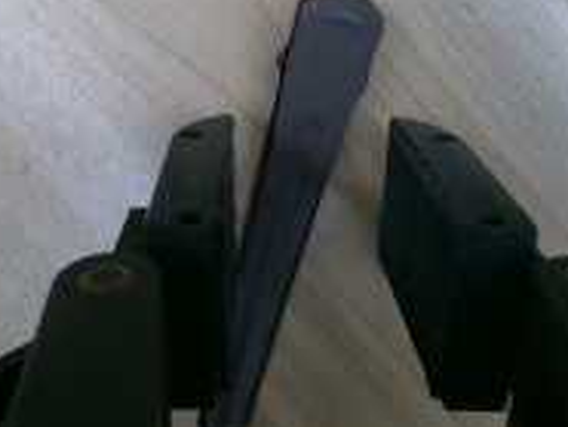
The point at (x=302, y=247) is less than 50 mm from camera, true?
No.
The point at (x=7, y=265) is less than 200 mm from camera, true?
Yes.
The point at (x=7, y=84) is less than 70 mm from camera, true?
No.
The point at (x=87, y=241) is less than 200 mm from camera, true?
Yes.
The point at (x=333, y=145) is less than 300 mm from camera, true?
Yes.
The point at (x=72, y=84) is less than 50 mm from camera, true?
No.
The point at (x=75, y=290) is less than 38 mm from camera, true?
No.
need distance the point at (x=333, y=145) to the point at (x=75, y=290)
(in mm) Leave out the unit.
51
